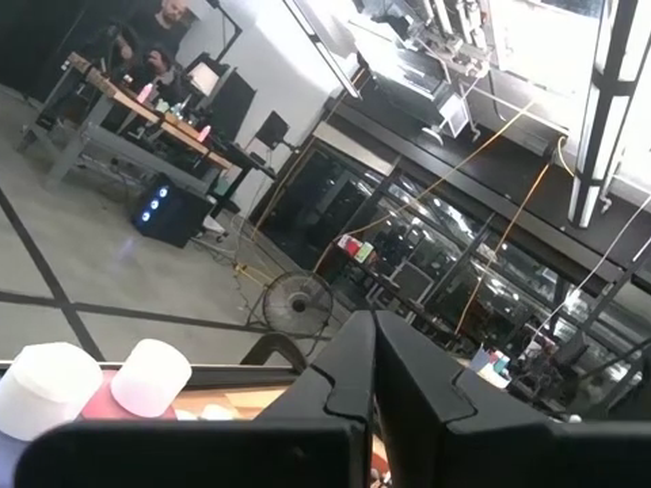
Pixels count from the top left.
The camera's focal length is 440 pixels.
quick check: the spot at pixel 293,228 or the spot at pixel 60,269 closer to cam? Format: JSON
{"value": "spot at pixel 60,269"}
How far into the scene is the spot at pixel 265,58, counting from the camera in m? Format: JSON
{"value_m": 4.39}
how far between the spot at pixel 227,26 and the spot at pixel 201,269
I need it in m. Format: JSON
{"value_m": 2.14}
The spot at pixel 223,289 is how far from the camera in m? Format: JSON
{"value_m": 3.47}
